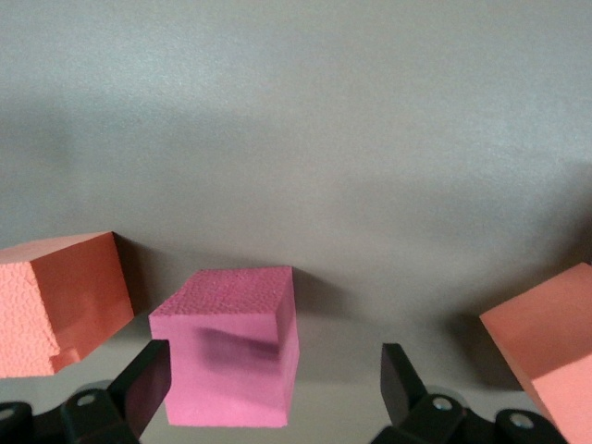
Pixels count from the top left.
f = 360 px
Give me the range from the camera to the magenta cube seen at (231, 356). Report lengths in mm. Depth: 162 millimeters.
How far is the spot at (47, 226) from me, looking through this camera in mm? Its depth is about 227 millimeters.
Quick one: depth of the spot at (510, 356) in mm? Looks like 175 millimeters.
What's the distance from my viewpoint to the spot at (189, 405) in mm? 170 millimeters from the camera.
